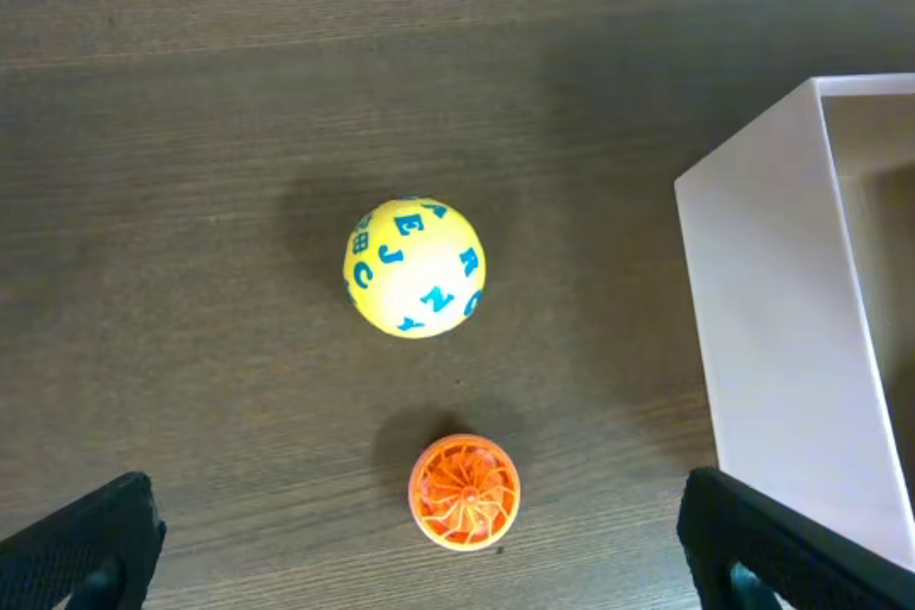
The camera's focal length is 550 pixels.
Input: Should you shift left or right to be lined up with the orange ribbed disc toy?
Output: right
Input: Distance the end effector must still advance to draw even with the lettered yellow ball (cm)? Leave out the unit.
Output: 14.7
Input: What is the projected distance from the fingertips to the orange ribbed disc toy along the approach direction (cm)? Leave out the unit.
Output: 11.9
Input: Sideways, where's the lettered yellow ball compared to the fingertips (cm)? Leave out the unit. Use signs: + is right.
Output: -0.5
